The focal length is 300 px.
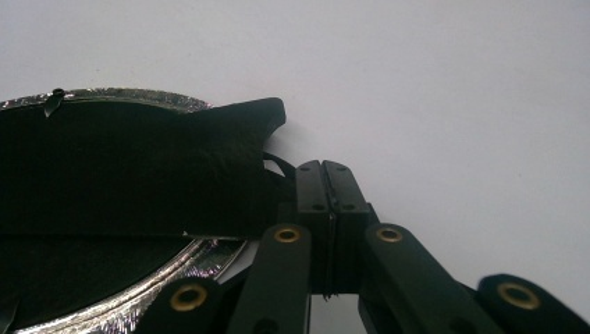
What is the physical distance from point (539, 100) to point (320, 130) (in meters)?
0.14

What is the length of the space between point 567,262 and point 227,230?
14.1 cm

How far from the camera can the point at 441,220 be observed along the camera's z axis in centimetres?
13.4

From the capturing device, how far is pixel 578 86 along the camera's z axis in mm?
192

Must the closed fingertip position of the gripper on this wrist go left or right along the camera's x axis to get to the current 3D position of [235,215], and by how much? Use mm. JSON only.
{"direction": "left", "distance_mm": 27}

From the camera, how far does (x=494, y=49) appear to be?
20.8cm

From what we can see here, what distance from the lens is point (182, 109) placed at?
14.1 centimetres

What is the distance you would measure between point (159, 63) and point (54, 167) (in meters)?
0.10

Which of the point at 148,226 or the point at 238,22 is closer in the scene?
the point at 148,226

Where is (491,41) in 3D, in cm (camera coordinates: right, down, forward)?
(14.1, -8.9, 21.4)

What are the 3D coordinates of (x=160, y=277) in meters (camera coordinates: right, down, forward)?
(-0.039, 0.032, 0.087)

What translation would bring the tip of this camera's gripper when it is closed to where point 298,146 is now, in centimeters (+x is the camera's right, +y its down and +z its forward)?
(-0.7, -1.6, 3.9)

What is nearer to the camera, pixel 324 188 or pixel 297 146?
pixel 324 188

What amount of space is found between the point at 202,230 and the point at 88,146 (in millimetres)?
60

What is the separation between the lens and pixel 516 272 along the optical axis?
4.83 inches

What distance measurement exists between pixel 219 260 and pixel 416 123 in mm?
128

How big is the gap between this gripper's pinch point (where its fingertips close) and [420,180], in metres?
0.06

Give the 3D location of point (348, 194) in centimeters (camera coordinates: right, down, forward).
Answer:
(1.5, 0.8, 8.3)

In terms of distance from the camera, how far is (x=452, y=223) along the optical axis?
13.3 centimetres

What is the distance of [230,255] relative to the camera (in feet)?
0.31

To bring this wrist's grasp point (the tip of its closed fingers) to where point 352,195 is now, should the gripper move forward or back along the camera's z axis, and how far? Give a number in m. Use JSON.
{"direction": "back", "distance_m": 0.030}

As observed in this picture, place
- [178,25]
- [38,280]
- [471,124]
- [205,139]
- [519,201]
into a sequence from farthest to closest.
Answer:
[178,25] → [471,124] → [519,201] → [205,139] → [38,280]

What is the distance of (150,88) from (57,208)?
0.307ft

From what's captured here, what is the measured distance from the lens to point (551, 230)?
5.29 inches

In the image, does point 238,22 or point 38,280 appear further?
point 238,22

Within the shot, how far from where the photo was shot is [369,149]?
6.04 inches

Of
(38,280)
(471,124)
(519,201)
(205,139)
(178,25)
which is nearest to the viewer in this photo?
(38,280)
